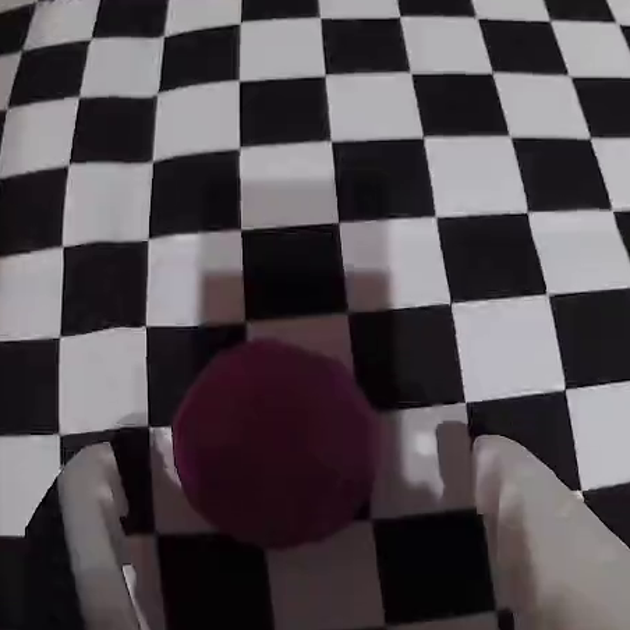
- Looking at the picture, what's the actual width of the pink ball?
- 0.033 m
